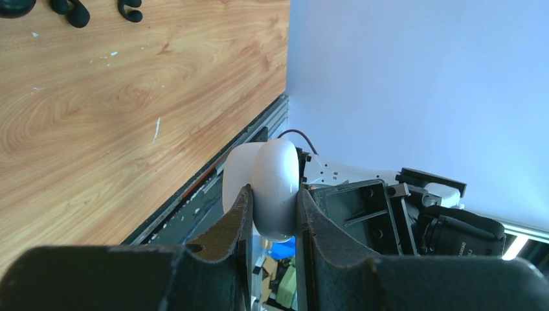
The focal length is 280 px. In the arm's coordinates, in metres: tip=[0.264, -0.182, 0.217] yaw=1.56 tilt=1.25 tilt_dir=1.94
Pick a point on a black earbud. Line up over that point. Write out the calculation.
Black earbud: pixel (134, 16)
Where the gripper would land: (14, 129)
Offset right in the picture ≈ 0.133 m
Offset up in the picture ≈ 0.069 m
Picture right, in the arm's axes = (cos(yaw), sin(yaw)) = (cos(1.56), sin(1.56)) = (0.011, 1.000)
Picture up, in the arm's axes = (-sin(yaw), cos(yaw)) = (-1.000, 0.011)
Move = offset right * picture right + offset up * picture up = 0.133 * (0.011, 1.000) + 0.069 * (-1.000, 0.011) = (-0.068, 0.134) m
Target = tip + move = (0.264, -0.182) + (-0.068, 0.134) = (0.196, -0.048) m
Distance to move = sqrt((-0.068)^2 + 0.134^2) = 0.150 m
Lined up to begin with (within 0.02 m)? 0.150 >= 0.02, so no
